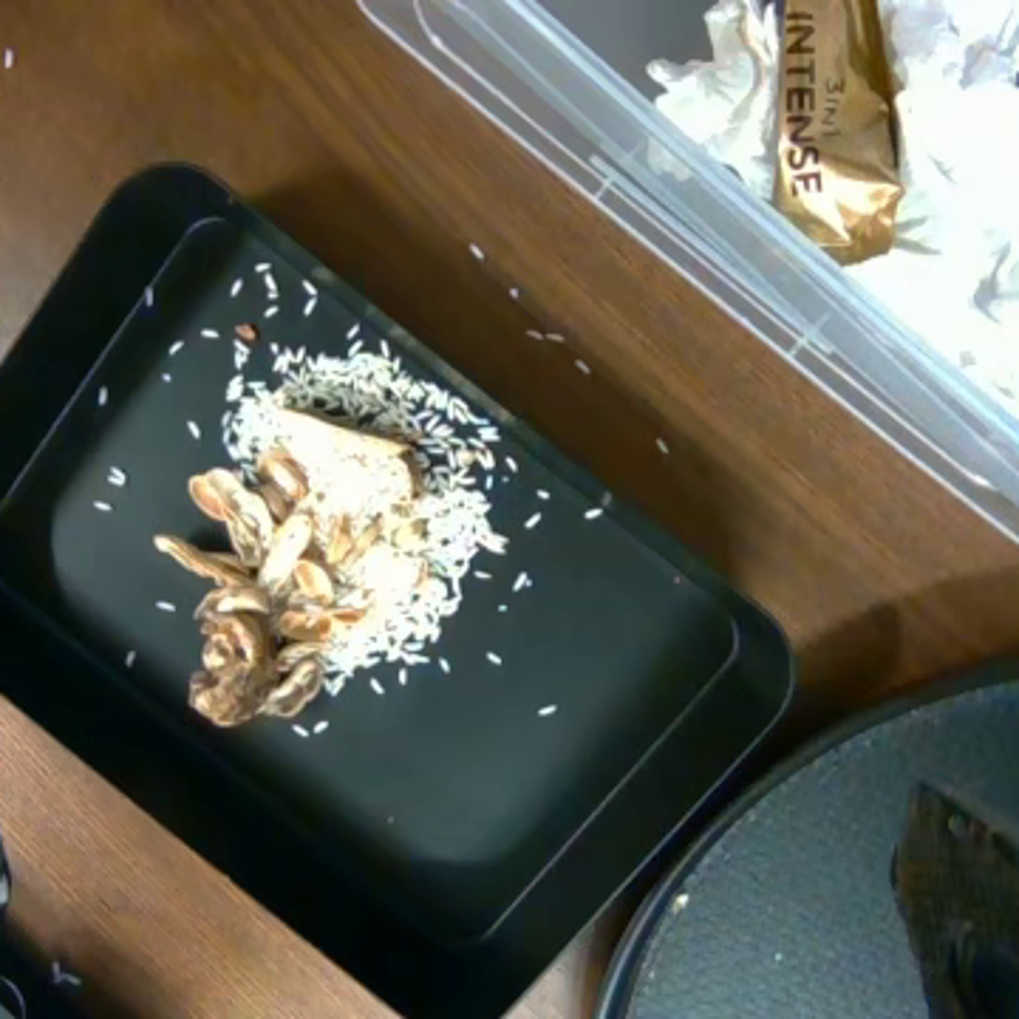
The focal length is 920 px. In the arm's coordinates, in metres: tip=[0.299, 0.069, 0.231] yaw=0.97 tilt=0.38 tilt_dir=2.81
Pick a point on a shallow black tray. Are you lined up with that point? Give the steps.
Shallow black tray: at (440, 830)
Spot straight below the gripper: (525, 549)
Gap right in the image ≈ -0.030 m
Gap up in the image ≈ -0.108 m
Image right, in the arm's axes = (cos(yaw), sin(yaw)) = (cos(0.97), sin(0.97)) = (0.565, 0.825)
Image up, in the arm's axes = (-sin(yaw), cos(yaw)) = (-0.825, 0.565)
Move = gap right · image right + gap up · image up = -0.030 · (0.565, 0.825) + (-0.108) · (-0.825, 0.565) = (0.072, -0.086) m
Goal = tip + move = (0.299, 0.069) + (0.072, -0.086) = (0.371, -0.017) m
Distance to move = √(0.072² + (-0.086)²) = 0.112 m
Lined up (within 0.02 m)? 0.112 ≥ 0.02, so no
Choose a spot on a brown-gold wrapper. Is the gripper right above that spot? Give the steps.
Brown-gold wrapper: at (836, 128)
Spot straight below the gripper: (525, 549)
Gap right in the image ≈ 0.093 m
Gap up in the image ≈ 0.134 m
Image right, in the arm's axes = (cos(yaw), sin(yaw)) = (cos(0.97), sin(0.97)) = (0.565, 0.825)
Image up, in the arm's axes = (-sin(yaw), cos(yaw)) = (-0.825, 0.565)
Move = gap right · image right + gap up · image up = 0.093 · (0.565, 0.825) + 0.134 · (-0.825, 0.565) = (-0.058, 0.152) m
Goal = tip + move = (0.299, 0.069) + (-0.058, 0.152) = (0.241, 0.221) m
Distance to move = √((-0.058)² + 0.152²) = 0.163 m
Lined up (within 0.02 m)? 0.163 ≥ 0.02, so no
